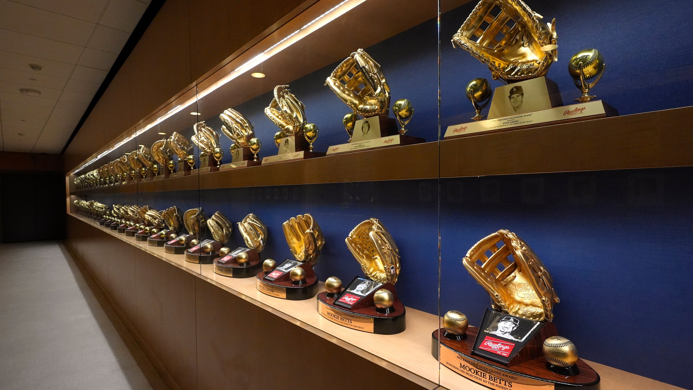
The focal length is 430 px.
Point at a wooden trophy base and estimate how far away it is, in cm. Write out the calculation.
Location: (504, 373)
Edges: (431, 351), (599, 387)
Span in the image = sqrt((599 - 431)**2 + (387 - 351)**2) = 172 px
True span ~ 39.0 cm
Distance = focal length * true span / span in the image = 430 * 39.0 / 172 = 97.5 cm
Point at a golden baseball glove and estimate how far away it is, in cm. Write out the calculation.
Location: (512, 276)
Edges: (479, 241), (552, 317)
Span in the image = sqrt((552 - 479)**2 + (317 - 241)**2) = 105 px
True span ~ 27.3 cm
Distance = focal length * true span / span in the image = 430 * 27.3 / 105 = 111.8 cm
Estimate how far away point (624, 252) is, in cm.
100.8
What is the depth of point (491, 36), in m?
1.124
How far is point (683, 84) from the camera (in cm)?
82.2
